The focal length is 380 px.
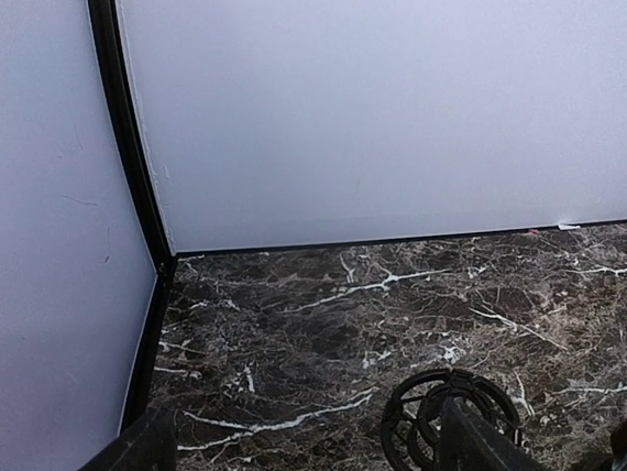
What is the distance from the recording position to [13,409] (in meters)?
0.226

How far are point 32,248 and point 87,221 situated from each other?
121 mm

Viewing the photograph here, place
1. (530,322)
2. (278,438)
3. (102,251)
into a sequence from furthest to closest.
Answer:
1. (530,322)
2. (102,251)
3. (278,438)

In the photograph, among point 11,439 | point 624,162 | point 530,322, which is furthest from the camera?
point 624,162

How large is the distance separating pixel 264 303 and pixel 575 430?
475mm

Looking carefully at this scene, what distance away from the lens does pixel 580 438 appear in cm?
34.5

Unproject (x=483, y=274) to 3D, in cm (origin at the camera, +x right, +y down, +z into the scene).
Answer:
(28.6, 6.6, 59.1)

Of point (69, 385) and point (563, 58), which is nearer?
point (69, 385)

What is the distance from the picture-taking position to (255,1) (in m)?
0.434

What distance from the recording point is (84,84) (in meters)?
0.393

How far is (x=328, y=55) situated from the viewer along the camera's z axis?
490 millimetres

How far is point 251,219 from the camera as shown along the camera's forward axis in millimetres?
641

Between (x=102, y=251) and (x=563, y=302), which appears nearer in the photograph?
(x=102, y=251)

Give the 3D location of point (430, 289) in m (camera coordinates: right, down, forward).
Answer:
(0.183, 0.085, 0.568)

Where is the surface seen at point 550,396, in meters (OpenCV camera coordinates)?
(0.314, 0.212, 0.400)

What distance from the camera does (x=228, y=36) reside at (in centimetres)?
45.9

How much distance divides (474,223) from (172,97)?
58.6 centimetres

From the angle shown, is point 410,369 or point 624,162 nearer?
point 410,369

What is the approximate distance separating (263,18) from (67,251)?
38.5 cm

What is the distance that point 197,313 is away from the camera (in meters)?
0.531

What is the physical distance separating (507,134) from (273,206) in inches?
16.90

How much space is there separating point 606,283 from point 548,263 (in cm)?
13.0

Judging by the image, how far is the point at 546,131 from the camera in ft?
1.926
